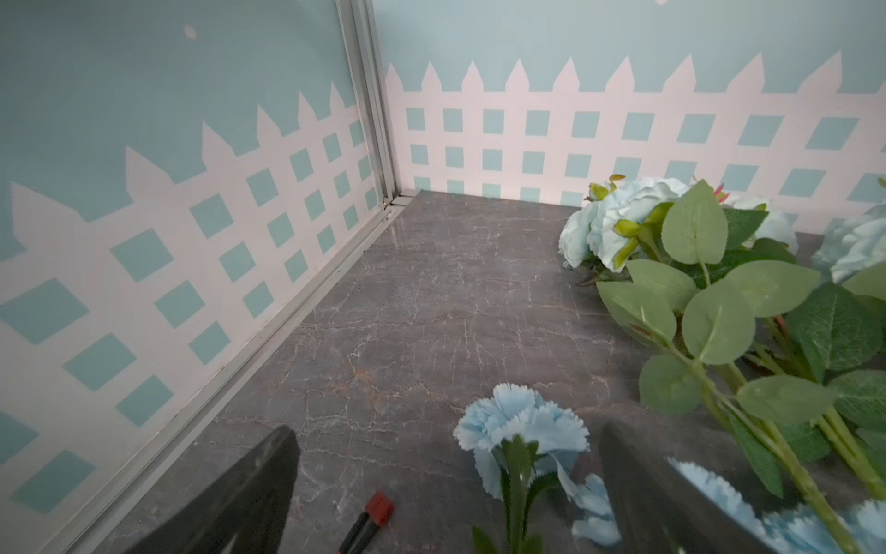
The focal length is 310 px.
measured fingertip distance to the green thorny stem at 767,435	16.2 cm.
